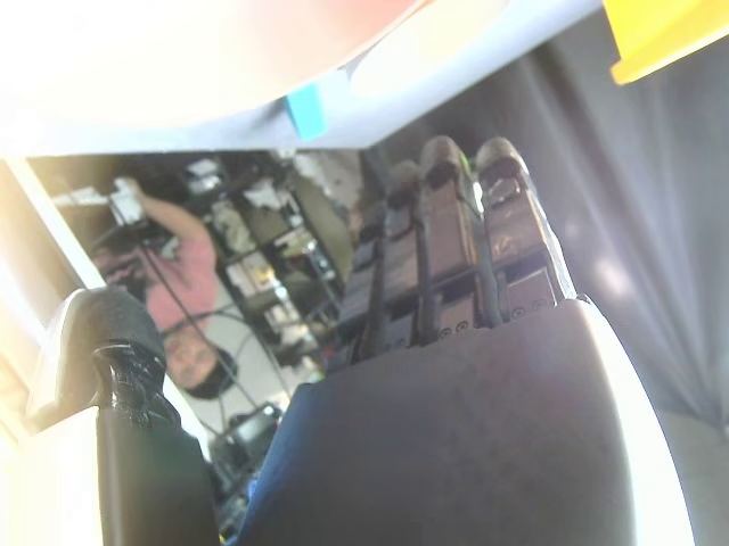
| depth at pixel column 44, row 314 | 372 mm |
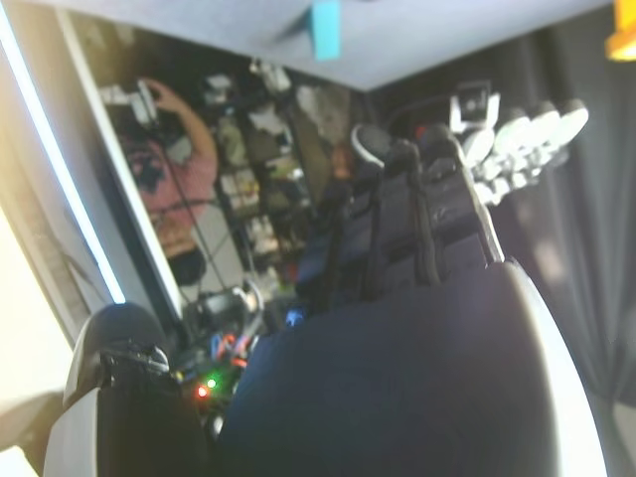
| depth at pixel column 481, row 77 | 741 mm |
